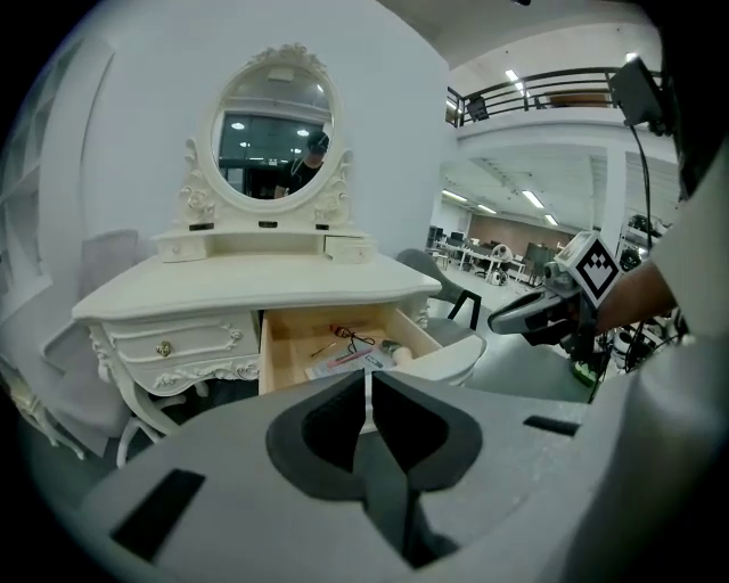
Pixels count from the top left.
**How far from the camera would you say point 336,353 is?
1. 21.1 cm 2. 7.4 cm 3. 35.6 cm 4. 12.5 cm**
3

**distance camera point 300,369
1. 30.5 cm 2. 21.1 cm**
1

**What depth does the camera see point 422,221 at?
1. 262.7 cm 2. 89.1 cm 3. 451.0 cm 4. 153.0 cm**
2

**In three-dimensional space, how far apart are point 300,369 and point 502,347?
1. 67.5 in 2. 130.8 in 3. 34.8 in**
3

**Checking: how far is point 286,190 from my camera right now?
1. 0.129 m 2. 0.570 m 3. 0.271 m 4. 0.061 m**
2

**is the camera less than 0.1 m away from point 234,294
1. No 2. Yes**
1

